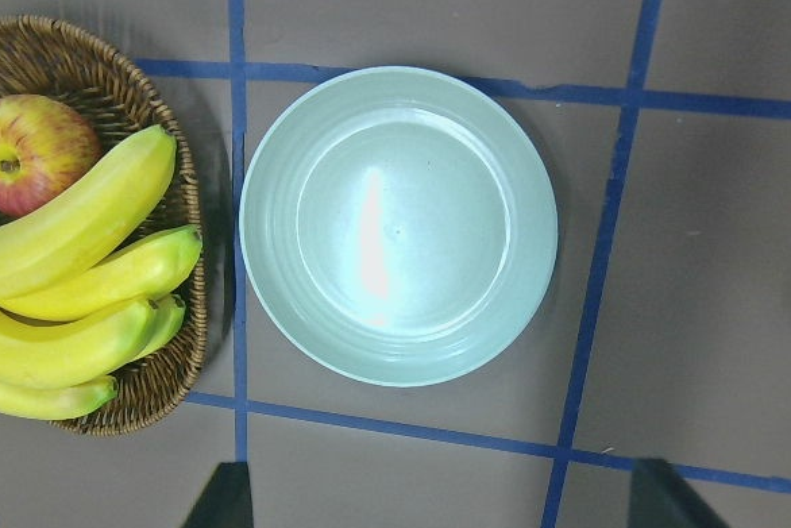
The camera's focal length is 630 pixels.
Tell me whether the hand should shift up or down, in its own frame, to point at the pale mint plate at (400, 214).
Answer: Up.
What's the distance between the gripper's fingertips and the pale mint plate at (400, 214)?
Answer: 26.1 centimeters.
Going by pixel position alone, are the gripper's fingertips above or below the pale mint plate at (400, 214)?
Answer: Below.
